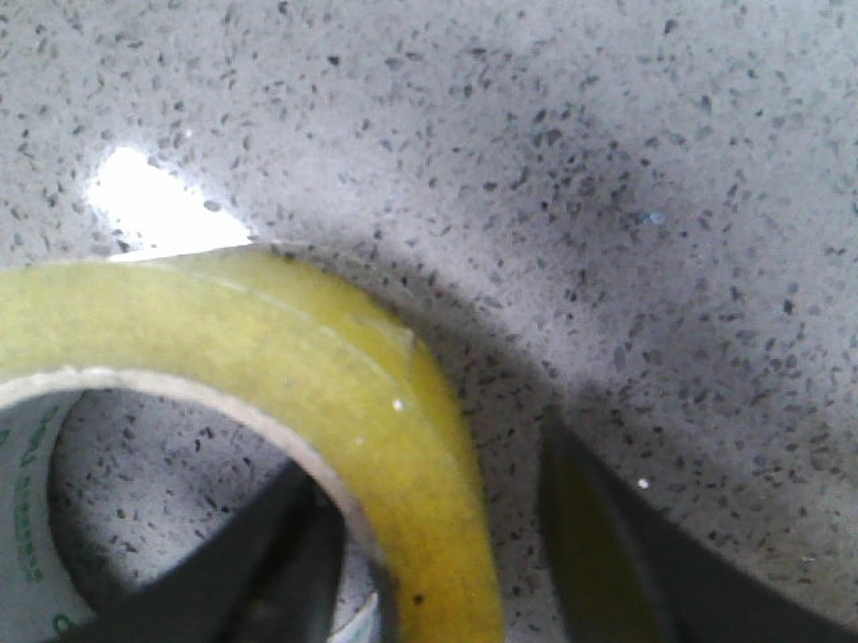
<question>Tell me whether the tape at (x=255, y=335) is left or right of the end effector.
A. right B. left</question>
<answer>B</answer>
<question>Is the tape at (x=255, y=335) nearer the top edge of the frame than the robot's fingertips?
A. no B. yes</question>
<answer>B</answer>
